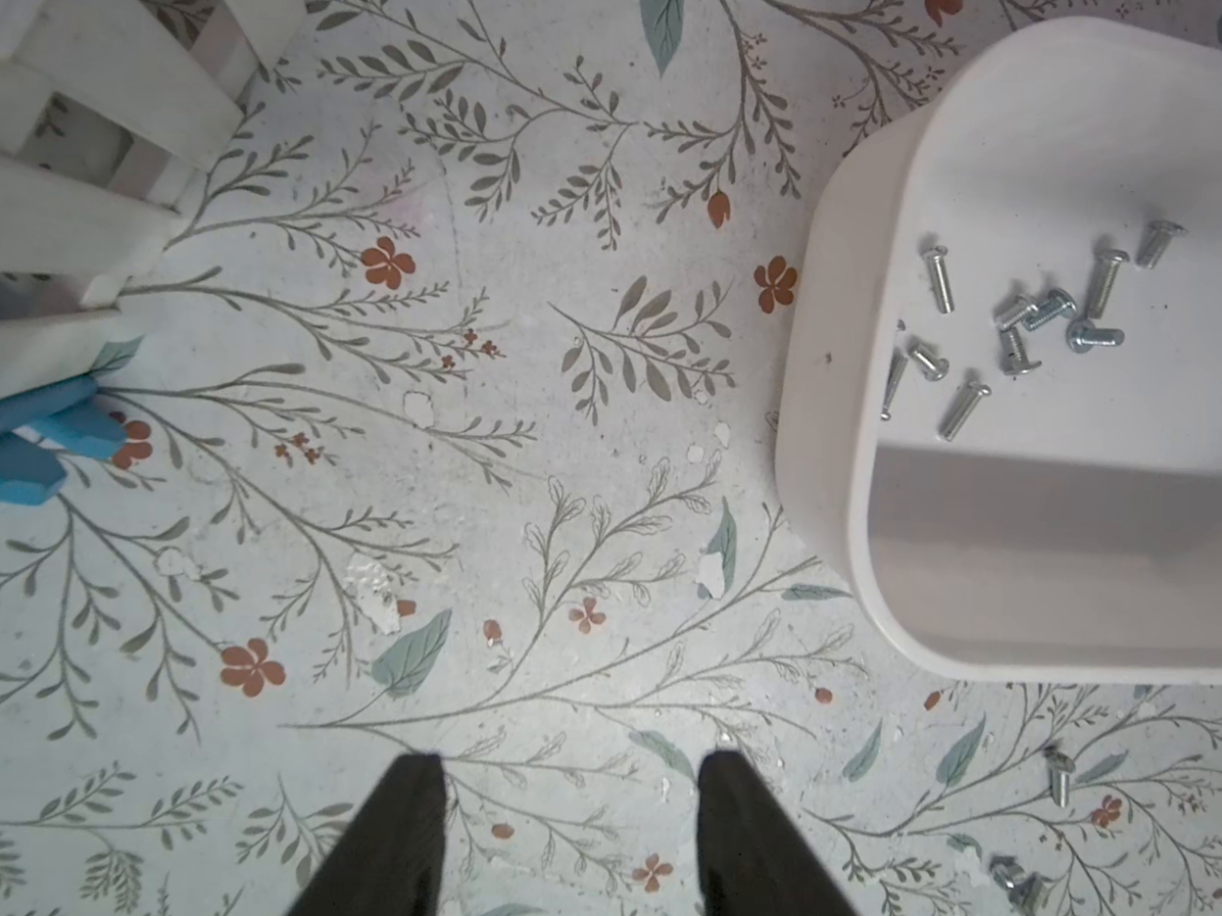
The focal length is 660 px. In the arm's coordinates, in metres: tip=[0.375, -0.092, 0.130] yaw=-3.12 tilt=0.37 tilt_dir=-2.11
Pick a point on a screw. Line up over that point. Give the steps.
Screw: at (976, 388)
Going straight down, the gripper lands at: (507, 520)
Error right in the image ≈ 0.168 m
Error up in the image ≈ 0.036 m
Image right, in the arm's axes = (cos(yaw), sin(yaw)) = (cos(-3.12), sin(-3.12)) = (-1.000, -0.022)
Image up, in the arm's axes = (-sin(yaw), cos(yaw)) = (0.022, -1.000)
Move = error right × image right + error up × image up = 0.168 × (-1.000, -0.022) + 0.036 × (0.022, -1.000) = (-0.167, -0.040) m
Goal = tip + move = (0.375, -0.092) + (-0.167, -0.040) = (0.208, -0.132) m
Distance to move = √((-0.167)² + (-0.040)²) = 0.172 m
Lined up before moving (within 0.02 m)? 0.172 ≥ 0.02, so no
